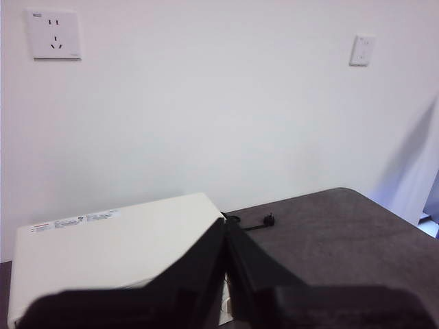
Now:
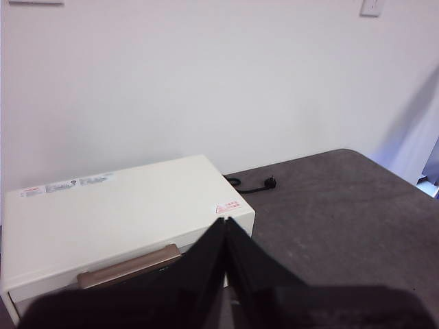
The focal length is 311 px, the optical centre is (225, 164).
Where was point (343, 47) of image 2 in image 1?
[335, 93]
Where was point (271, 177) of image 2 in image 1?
[270, 215]
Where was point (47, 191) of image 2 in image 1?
[56, 227]
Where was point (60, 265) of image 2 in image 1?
hidden
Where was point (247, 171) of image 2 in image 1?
[247, 208]
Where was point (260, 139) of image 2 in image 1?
[259, 178]
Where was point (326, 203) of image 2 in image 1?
[324, 241]
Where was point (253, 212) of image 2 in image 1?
hidden
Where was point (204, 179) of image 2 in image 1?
[202, 216]
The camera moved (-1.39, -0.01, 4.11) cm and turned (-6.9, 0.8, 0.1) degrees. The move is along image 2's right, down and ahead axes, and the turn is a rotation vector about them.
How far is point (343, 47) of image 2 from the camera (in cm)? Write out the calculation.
In image 1: (335, 93)
Lens distortion: small
Corrected for the turn = (335, 93) rotated by (6.9, -0.8, -0.1) degrees = (334, 53)
Disparity in x = 334 - 343 = -9 px, too small to triangulate
Estimated depth ≈ 93.0 cm
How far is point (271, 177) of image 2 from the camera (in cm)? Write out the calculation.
In image 1: (270, 215)
Lens distortion: small
Corrected for the turn = (270, 215) rotated by (6.9, -0.8, -0.1) degrees = (265, 177)
Disparity in x = 265 - 271 = -6 px, too small to triangulate
Estimated depth ≈ 96.6 cm
